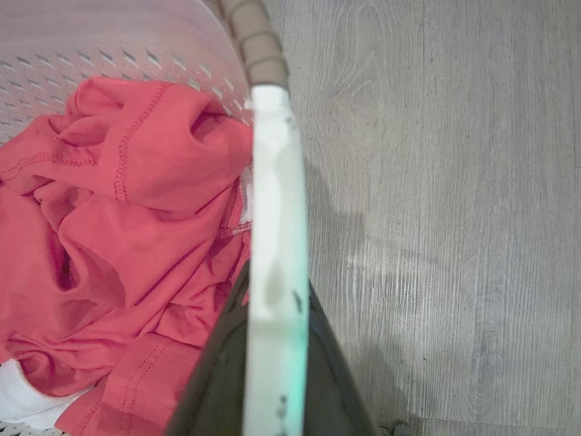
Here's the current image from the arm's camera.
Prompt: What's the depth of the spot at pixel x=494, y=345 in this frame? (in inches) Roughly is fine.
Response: 14 in

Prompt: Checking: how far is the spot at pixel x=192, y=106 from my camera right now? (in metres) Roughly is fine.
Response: 0.12 m

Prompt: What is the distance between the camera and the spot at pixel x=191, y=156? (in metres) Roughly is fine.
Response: 0.12 m

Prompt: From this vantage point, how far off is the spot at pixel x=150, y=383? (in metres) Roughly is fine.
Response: 0.14 m

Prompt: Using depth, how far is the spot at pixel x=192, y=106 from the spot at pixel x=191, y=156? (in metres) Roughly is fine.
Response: 0.02 m

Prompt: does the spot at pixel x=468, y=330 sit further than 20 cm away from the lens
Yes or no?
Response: Yes

